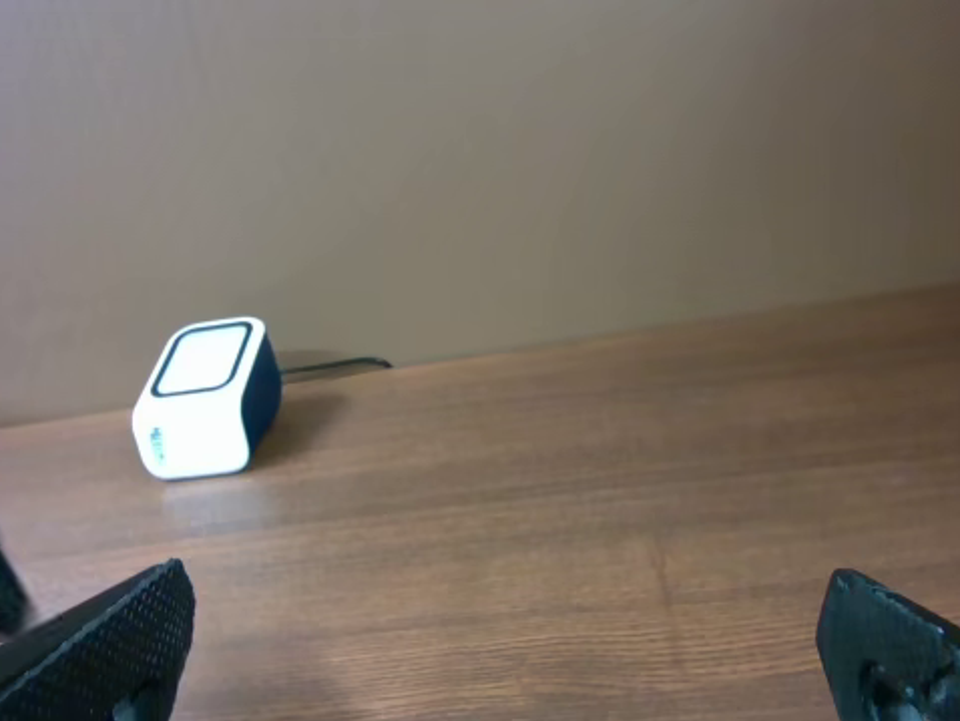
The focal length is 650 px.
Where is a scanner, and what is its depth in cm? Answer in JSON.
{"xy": [207, 394], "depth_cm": 49.6}
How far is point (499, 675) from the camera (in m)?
0.303
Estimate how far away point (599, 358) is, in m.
0.588
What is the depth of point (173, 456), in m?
0.501
